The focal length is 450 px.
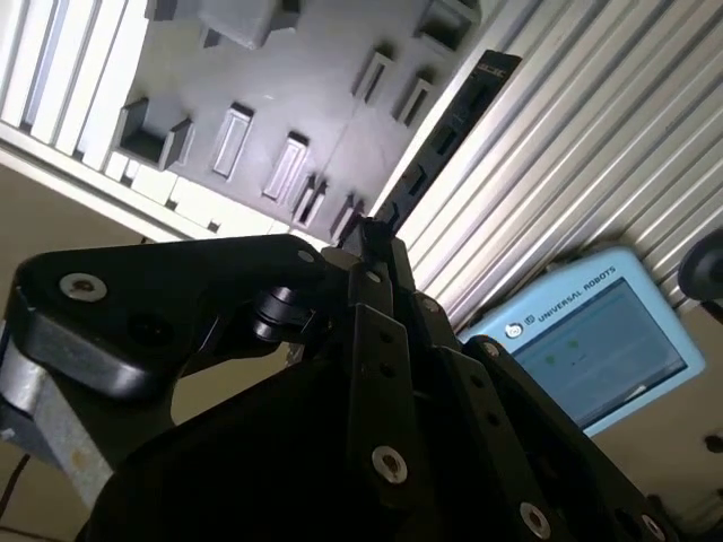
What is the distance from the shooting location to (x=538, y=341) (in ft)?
1.416

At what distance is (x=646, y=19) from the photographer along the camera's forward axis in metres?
0.325

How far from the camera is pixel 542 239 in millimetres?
414

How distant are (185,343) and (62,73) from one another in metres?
0.363

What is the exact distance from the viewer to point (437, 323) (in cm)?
11.8

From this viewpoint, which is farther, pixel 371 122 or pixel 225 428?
pixel 371 122

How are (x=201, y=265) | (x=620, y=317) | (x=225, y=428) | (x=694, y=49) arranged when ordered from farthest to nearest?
(x=620, y=317), (x=694, y=49), (x=201, y=265), (x=225, y=428)

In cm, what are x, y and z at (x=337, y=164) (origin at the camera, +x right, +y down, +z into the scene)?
(-1.9, -8.6, 36.5)

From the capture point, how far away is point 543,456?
0.301ft

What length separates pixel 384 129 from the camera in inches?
13.86

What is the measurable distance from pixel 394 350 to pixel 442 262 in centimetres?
34.3

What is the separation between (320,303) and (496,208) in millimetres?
321

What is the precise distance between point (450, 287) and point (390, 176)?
132mm

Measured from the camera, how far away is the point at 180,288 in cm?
8.0

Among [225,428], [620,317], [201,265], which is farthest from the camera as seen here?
[620,317]

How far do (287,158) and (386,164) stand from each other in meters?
0.080

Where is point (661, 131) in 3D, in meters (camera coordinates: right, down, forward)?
(0.250, -0.115, 0.367)

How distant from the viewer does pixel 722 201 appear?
1.321 ft

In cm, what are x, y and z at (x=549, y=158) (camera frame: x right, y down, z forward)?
(16.0, -9.4, 37.5)

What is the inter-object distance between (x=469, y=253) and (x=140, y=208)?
0.977 feet

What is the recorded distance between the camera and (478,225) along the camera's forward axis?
1.329 ft

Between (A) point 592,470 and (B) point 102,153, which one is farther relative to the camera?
(B) point 102,153

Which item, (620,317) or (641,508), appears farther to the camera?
(620,317)
